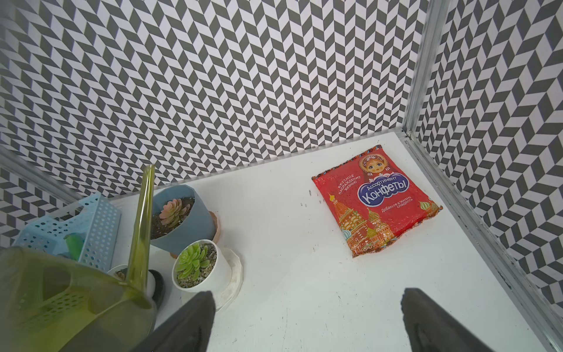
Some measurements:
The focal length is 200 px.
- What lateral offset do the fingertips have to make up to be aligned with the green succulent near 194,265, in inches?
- 7.8 inches to the left
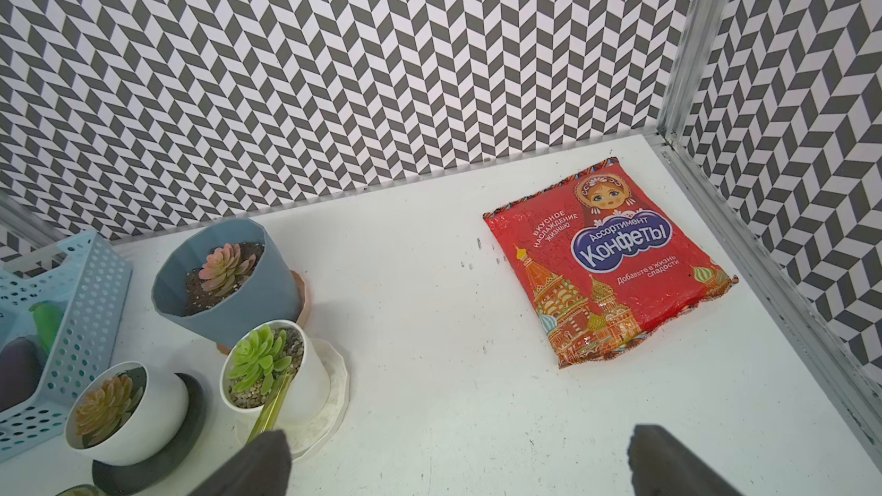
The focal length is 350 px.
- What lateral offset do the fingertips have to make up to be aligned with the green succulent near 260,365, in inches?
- 7.4 inches to the left
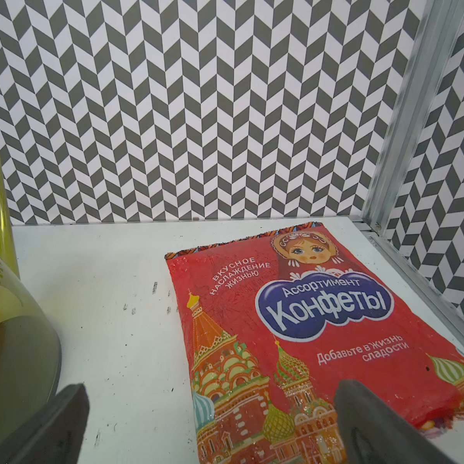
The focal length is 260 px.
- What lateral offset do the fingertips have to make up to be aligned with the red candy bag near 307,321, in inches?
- 3.4 inches to the right
